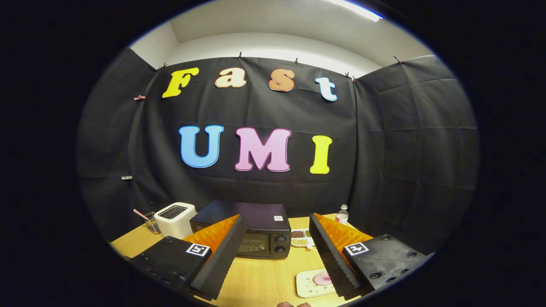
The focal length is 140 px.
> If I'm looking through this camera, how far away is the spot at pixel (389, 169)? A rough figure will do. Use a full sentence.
From the lens, the spot at pixel (389, 169) is about 777 mm away.
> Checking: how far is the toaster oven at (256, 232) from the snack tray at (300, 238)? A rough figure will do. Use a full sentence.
The toaster oven at (256, 232) and the snack tray at (300, 238) sit about 286 mm from each other.
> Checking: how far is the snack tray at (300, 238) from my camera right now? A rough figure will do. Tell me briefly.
The snack tray at (300, 238) sits 521 mm from the camera.
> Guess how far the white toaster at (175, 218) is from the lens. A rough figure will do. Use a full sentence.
The white toaster at (175, 218) has a depth from the camera of 367 mm.
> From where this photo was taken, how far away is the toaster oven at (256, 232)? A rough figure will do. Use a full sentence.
Measured from the camera, the toaster oven at (256, 232) is 354 mm away.
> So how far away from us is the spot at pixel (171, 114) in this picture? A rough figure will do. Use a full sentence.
The range from the camera to the spot at pixel (171, 114) is 767 mm.
